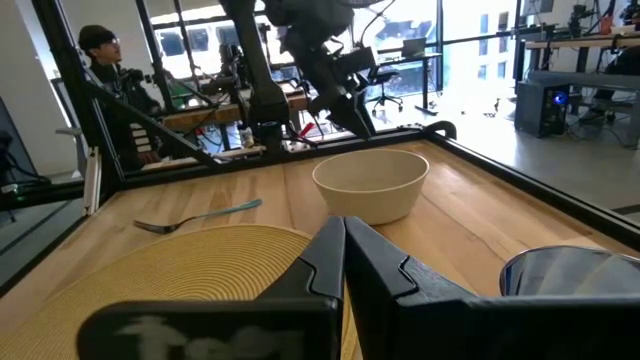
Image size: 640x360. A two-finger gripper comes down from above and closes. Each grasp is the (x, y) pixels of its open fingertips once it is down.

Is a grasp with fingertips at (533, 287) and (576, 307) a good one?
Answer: No

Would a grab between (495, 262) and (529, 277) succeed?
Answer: Yes

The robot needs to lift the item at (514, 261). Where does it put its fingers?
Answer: [[498, 263], [526, 276]]

